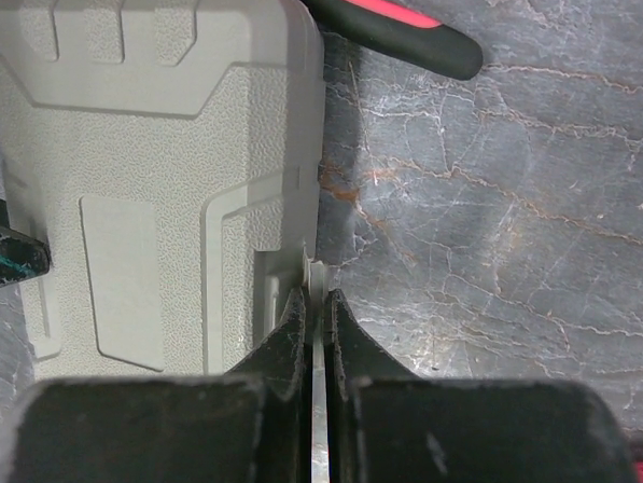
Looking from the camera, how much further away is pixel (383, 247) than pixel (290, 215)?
About 0.031 metres
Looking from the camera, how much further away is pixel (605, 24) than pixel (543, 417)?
About 0.099 metres
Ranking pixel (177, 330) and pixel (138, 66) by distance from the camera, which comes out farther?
Pixel (177, 330)
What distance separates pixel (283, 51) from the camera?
About 0.120 metres
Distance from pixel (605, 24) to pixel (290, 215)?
About 0.116 metres
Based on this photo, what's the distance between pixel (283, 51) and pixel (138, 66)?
About 0.047 metres
